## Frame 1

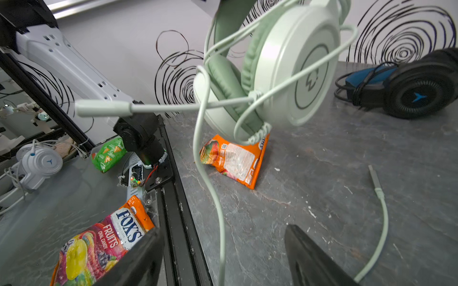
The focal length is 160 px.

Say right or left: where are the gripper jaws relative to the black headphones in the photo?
left
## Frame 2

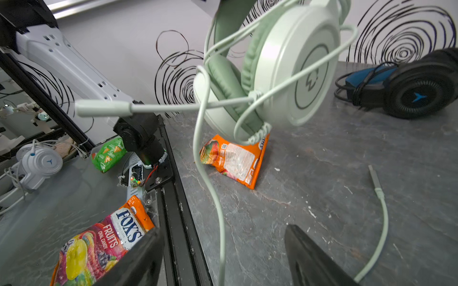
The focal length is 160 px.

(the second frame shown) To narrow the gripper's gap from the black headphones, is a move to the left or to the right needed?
right
